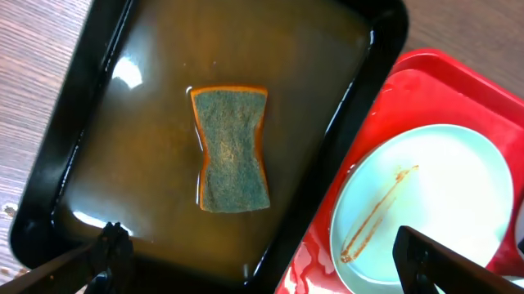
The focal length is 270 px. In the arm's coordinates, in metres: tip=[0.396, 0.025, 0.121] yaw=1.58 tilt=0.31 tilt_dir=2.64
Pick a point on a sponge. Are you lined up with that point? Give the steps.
Sponge: pixel (233, 147)
Spot straight below the gripper: (239, 165)
Gap right in the picture ≈ -0.004 m
Gap up in the picture ≈ 0.015 m
Picture right, in the arm's axes = (cos(yaw), sin(yaw)) = (cos(1.58), sin(1.58)) = (-0.009, 1.000)
Picture up, in the arm's axes = (-sin(yaw), cos(yaw)) = (-1.000, -0.009)
Move = gap right × picture right + gap up × picture up = -0.004 × (-0.009, 1.000) + 0.015 × (-1.000, -0.009) = (-0.015, -0.004) m
Goal = tip + move = (0.396, 0.025) + (-0.015, -0.004) = (0.381, 0.021) m
Length of the move = √((-0.015)² + (-0.004)²) = 0.016 m
Lined up (within 0.02 m)? 0.016 < 0.02, so yes
